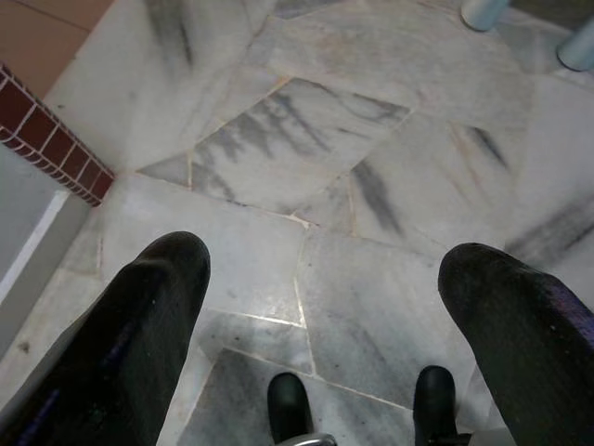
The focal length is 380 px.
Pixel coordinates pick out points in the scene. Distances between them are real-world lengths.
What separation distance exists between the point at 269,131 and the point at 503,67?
0.58 metres

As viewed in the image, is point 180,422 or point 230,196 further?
point 230,196

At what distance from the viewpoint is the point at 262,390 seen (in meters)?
0.65

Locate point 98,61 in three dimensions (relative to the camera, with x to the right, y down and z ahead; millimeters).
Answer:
(-433, -351, 811)

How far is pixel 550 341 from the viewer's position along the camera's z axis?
0.06m

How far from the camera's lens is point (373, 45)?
0.87m

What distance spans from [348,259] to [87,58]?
2.301 ft

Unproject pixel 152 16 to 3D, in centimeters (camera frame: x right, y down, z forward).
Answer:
(-33.0, -46.8, 84.5)

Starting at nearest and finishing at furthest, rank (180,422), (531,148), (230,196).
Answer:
(180,422)
(230,196)
(531,148)

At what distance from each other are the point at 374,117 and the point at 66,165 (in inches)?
23.41

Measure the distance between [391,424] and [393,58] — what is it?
29.96 inches

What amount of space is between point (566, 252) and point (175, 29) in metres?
0.97

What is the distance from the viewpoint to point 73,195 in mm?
660

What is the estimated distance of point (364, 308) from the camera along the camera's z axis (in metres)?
0.70

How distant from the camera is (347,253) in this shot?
0.73 meters

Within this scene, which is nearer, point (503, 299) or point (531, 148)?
point (503, 299)

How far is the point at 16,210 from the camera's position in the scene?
22.79 inches

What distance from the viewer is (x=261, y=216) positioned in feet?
2.40

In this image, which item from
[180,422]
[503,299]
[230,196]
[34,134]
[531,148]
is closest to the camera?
[503,299]

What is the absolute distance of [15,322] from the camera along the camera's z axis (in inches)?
24.73

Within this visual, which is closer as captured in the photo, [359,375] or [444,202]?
[359,375]

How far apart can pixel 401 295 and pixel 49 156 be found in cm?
62.7

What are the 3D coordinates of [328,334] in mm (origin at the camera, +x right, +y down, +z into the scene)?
(50, 197, 682)
